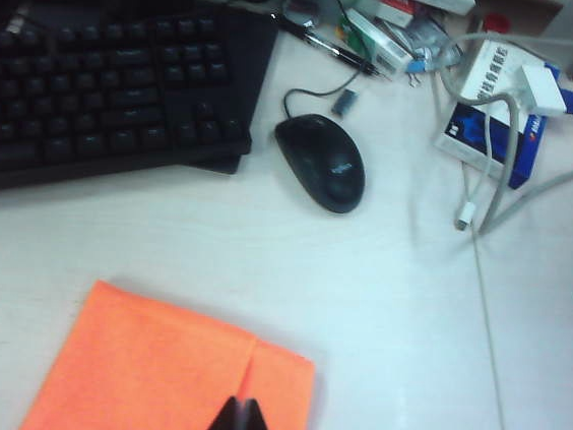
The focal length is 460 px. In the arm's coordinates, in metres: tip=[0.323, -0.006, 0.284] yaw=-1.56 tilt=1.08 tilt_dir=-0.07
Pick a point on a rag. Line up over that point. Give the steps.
Rag: at (157, 382)
Going straight down, the gripper lands: below the picture
Error right in the picture ~ -0.042 m
Error up in the picture ~ 0.056 m
Picture right, in the arm's axes = (cos(yaw), sin(yaw)) = (cos(-1.56), sin(-1.56)) = (0.011, -1.000)
Picture up, in the arm's axes = (-sin(yaw), cos(yaw)) = (1.000, 0.011)
Move = error right * picture right + error up * picture up = -0.042 * (0.011, -1.000) + 0.056 * (1.000, 0.011) = (0.056, 0.043) m
Goal = tip + move = (0.323, -0.006) + (0.056, 0.043) = (0.379, 0.037) m
Length of the move = sqrt(0.056**2 + 0.043**2) = 0.071 m
Lined up already (within 0.02 m)? 0.071 >= 0.02, so no
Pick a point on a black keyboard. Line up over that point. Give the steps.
Black keyboard: at (86, 76)
Going straight down, the gripper lands: below the picture
Error right in the picture ~ -0.135 m
Error up in the picture ~ 0.285 m
Picture right, in the arm's axes = (cos(yaw), sin(yaw)) = (cos(-1.56), sin(-1.56)) = (0.011, -1.000)
Picture up, in the arm's axes = (-sin(yaw), cos(yaw)) = (1.000, 0.011)
Move = error right * picture right + error up * picture up = -0.135 * (0.011, -1.000) + 0.285 * (1.000, 0.011) = (0.284, 0.138) m
Goal = tip + move = (0.323, -0.006) + (0.284, 0.138) = (0.607, 0.132) m
Length of the move = sqrt(0.284**2 + 0.138**2) = 0.316 m
Lined up already (within 0.02 m)? 0.316 >= 0.02, so no
